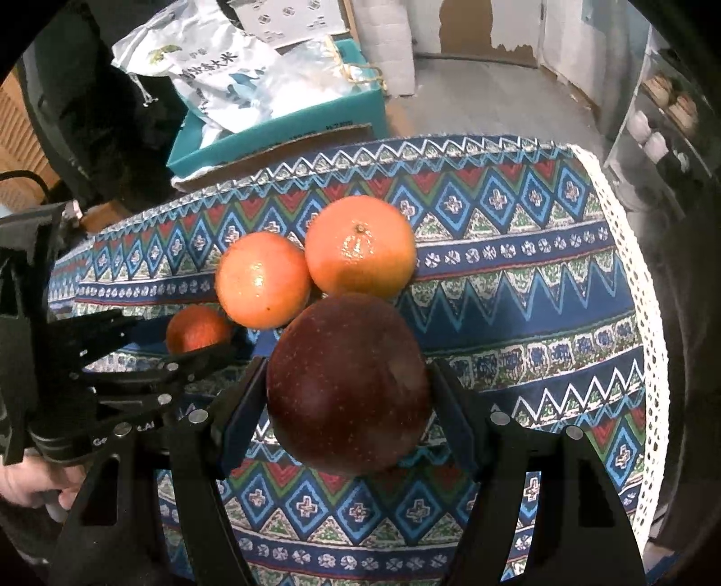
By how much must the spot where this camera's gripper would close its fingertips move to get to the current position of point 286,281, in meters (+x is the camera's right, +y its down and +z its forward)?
(-0.037, -0.042, 0.027)

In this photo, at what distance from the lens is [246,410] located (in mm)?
83

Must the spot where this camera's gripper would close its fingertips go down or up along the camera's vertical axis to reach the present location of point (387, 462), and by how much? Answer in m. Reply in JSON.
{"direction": "down", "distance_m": 0.024}

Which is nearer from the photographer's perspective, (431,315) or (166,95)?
(431,315)

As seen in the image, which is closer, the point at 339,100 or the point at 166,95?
the point at 339,100

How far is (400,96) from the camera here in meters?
0.86

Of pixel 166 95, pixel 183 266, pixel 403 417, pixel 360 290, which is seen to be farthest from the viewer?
pixel 166 95

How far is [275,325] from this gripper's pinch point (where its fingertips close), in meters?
0.06

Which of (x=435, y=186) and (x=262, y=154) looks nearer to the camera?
(x=435, y=186)

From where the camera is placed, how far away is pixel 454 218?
190 millimetres

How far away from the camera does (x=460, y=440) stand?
0.07 meters

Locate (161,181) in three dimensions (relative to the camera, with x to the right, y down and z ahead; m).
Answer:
(-0.547, -0.321, 0.630)

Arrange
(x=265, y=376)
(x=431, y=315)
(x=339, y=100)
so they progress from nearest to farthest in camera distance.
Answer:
(x=265, y=376)
(x=431, y=315)
(x=339, y=100)

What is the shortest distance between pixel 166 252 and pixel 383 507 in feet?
0.95

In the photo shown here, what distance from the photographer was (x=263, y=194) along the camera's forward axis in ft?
0.72

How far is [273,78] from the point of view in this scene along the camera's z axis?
32.2 centimetres

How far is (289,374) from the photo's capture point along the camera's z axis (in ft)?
0.29

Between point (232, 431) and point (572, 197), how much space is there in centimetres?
26.0

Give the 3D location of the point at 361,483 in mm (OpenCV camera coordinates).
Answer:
(8, 119, 142)

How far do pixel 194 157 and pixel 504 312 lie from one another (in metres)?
0.44

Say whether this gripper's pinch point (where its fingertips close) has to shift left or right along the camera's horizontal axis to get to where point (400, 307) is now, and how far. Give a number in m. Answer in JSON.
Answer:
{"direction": "right", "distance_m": 0.033}

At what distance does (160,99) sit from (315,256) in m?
0.50

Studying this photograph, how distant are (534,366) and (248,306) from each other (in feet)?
0.59

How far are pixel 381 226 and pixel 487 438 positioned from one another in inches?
4.44

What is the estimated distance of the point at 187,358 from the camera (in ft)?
0.45

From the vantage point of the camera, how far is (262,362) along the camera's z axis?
4.27 inches

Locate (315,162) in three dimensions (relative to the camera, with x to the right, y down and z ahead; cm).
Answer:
(-2.8, -10.9, 21.7)
